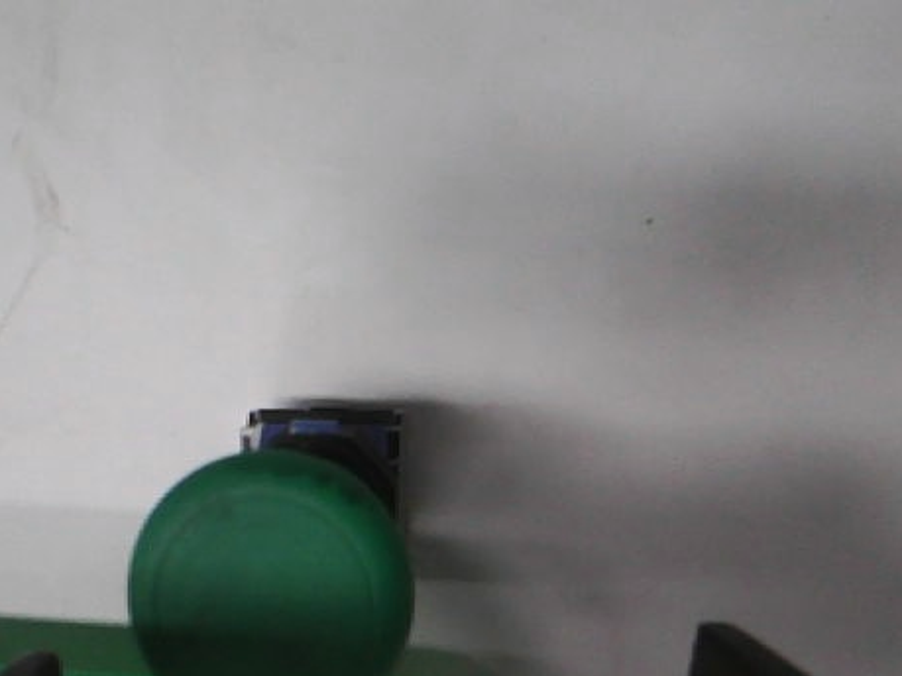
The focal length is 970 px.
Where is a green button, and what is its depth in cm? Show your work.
Location: (270, 580)
Edge pixels: (130, 591), (411, 591)
Apparent size = 411 - 130 = 281 px
True size ~ 3.8 cm
Depth = focal length * true size / apparent size = 970 * 3.8 / 281 = 13.1 cm
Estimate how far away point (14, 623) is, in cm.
20.5
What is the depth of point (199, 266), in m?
0.199
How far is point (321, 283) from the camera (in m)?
0.198
